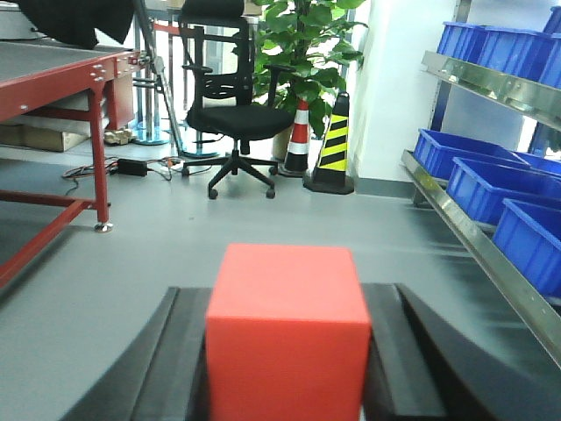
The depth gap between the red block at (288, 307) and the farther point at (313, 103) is 2.9 m.
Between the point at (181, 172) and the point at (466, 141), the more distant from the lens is the point at (181, 172).
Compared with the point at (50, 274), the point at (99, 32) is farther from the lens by 0.4 m.
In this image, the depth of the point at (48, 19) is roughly 2.1 m.
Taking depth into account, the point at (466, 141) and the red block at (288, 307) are 2.5 m apart.
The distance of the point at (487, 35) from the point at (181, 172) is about 1.9 m.
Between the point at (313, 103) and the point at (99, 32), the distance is 1.4 m.
